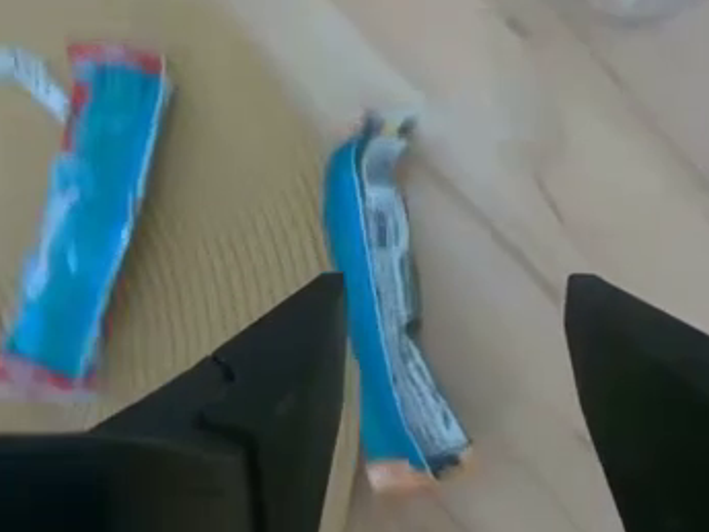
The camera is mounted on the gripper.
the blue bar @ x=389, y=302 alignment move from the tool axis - Left 1.3cm, then down 6.0cm
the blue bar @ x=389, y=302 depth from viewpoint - 22.4cm
